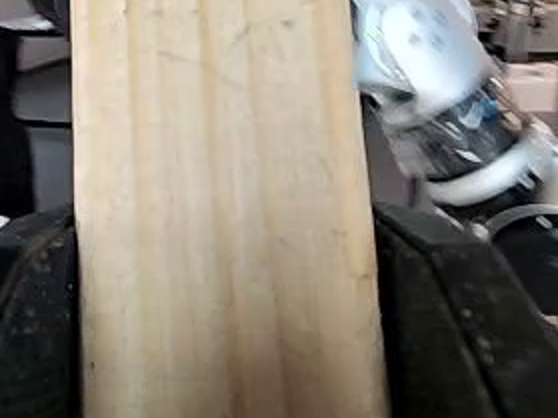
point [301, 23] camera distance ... 78 mm
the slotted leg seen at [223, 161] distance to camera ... 78 mm
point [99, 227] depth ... 79 mm
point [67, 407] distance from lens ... 76 mm
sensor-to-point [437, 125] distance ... 303 mm
